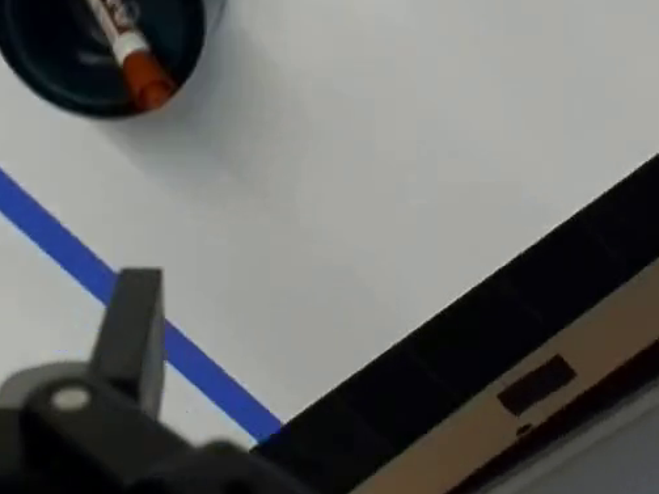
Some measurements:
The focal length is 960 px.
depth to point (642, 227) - 1.462m
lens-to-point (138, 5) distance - 0.485m
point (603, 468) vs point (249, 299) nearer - Point (249, 299)
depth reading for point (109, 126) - 0.549m
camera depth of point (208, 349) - 0.616m
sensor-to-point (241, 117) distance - 0.542m
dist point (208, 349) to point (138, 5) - 0.232m
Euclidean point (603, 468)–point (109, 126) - 1.174m
